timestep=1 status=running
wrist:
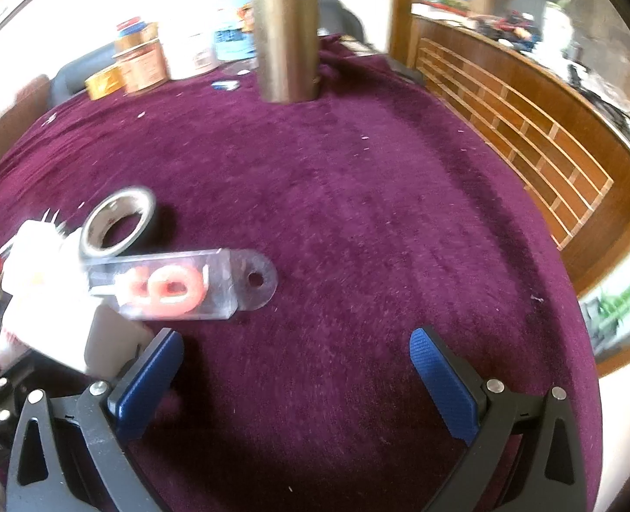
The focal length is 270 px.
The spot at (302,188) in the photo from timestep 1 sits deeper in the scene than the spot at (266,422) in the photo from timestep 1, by 72mm.
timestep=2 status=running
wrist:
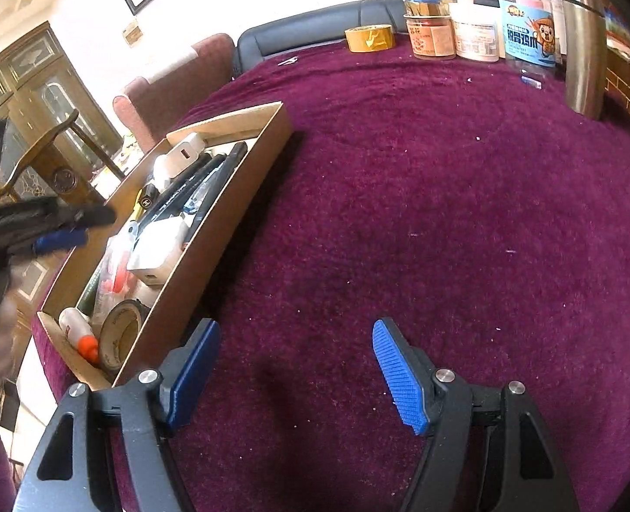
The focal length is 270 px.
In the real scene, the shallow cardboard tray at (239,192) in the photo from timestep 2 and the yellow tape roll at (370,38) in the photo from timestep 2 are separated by 473mm, point to point.
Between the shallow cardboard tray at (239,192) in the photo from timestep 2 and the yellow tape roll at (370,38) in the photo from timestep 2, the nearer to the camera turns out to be the shallow cardboard tray.
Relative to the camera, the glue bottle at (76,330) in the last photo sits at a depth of 152mm.
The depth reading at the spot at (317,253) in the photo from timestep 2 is 164mm.
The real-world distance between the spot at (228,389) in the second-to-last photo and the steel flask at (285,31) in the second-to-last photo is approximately 265mm.
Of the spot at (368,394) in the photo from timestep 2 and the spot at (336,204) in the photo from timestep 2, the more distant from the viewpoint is the spot at (336,204) in the photo from timestep 2.
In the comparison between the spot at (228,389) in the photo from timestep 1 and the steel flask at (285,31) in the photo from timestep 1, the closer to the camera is the spot at (228,389) in the photo from timestep 1.
